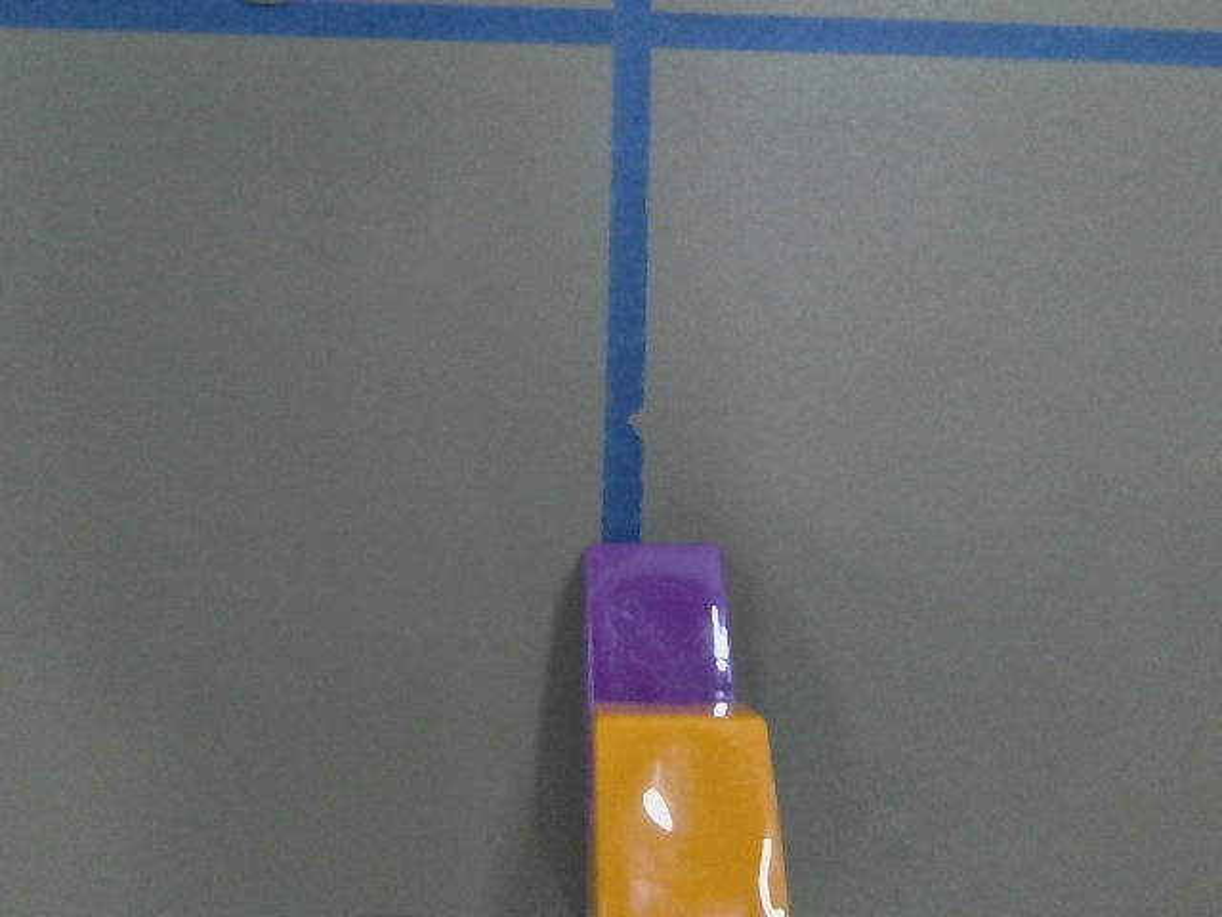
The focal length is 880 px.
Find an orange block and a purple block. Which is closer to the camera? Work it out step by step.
Orange block: pixel (684, 845), depth ≈ 15.0 cm
Purple block: pixel (655, 597), depth ≈ 19.1 cm
Comparison: 15.0 < 19.1
Closer to the camera: orange block
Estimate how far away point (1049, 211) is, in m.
0.229
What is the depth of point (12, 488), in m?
0.213
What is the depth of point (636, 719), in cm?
16.3
